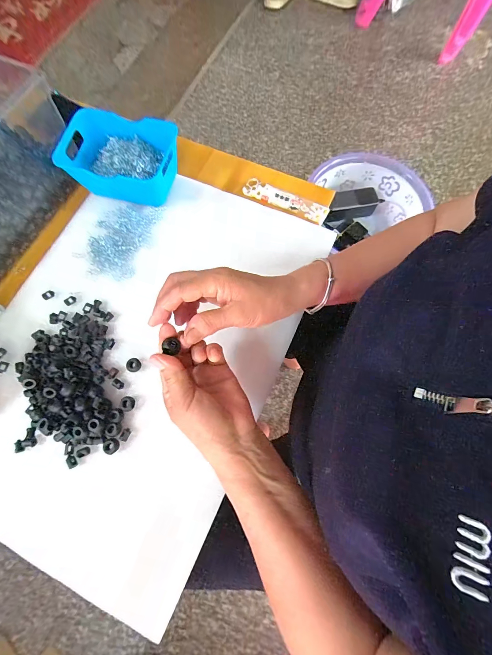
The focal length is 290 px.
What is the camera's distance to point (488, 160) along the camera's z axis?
3.532ft

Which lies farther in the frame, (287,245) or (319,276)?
(287,245)

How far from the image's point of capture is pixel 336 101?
1.154 metres

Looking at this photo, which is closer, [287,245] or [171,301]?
[171,301]

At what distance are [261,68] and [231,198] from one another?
1.152 metres

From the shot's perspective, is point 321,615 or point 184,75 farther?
point 184,75

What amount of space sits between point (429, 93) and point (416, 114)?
0.134 m

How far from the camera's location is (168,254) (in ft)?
1.387

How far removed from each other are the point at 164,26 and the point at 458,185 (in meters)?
1.306

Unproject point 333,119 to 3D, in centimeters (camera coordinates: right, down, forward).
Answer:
(34.5, -81.9, 113.4)

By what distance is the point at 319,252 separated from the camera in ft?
1.364

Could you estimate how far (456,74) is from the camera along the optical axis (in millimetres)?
1206

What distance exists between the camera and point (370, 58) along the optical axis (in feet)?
3.940

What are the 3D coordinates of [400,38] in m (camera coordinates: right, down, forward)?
(0.651, -1.220, 1.217)

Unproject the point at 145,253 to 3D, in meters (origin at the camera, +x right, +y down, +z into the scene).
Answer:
(-0.146, -0.108, 0.419)

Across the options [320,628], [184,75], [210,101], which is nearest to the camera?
[320,628]

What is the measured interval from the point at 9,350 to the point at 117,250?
7.62 inches

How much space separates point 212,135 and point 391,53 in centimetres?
85.7

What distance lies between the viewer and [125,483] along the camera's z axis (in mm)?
339

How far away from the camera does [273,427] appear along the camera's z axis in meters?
0.828

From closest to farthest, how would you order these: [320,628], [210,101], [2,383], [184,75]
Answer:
[320,628]
[2,383]
[210,101]
[184,75]

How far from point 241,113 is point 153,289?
108.8 cm

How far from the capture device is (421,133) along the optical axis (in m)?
1.105
